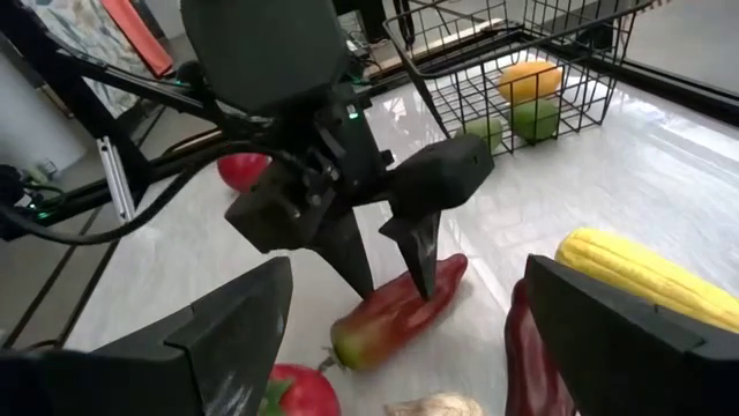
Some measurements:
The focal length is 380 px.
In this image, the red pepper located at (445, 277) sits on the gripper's right.
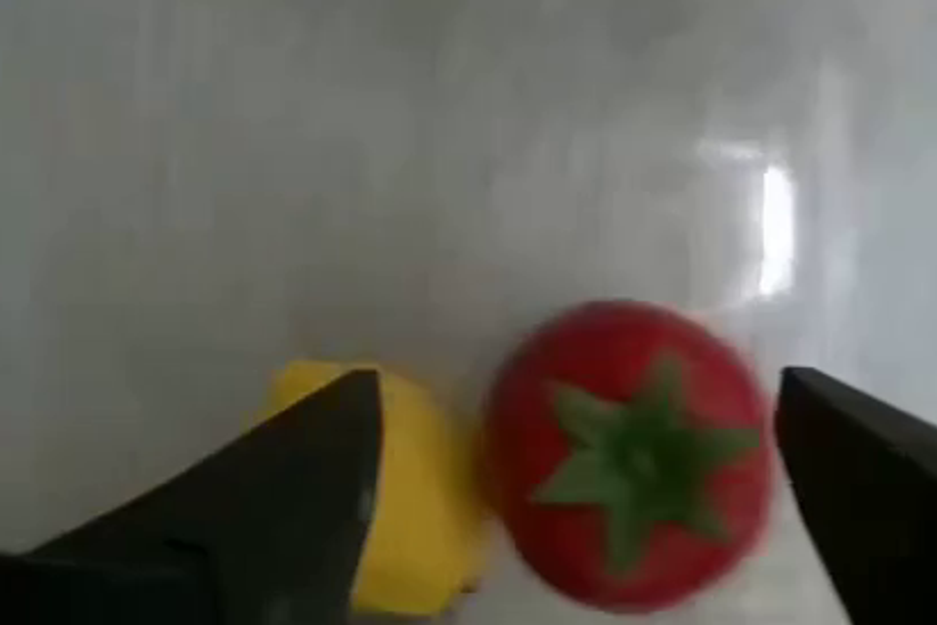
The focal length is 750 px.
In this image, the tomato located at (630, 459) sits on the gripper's right.
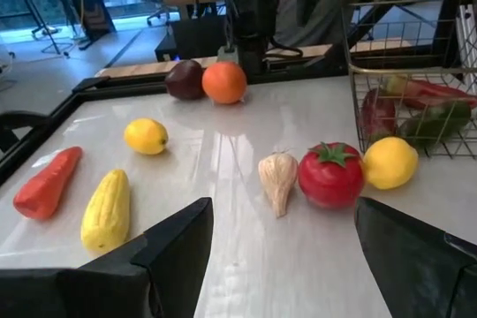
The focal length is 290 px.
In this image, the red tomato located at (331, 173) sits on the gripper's right.
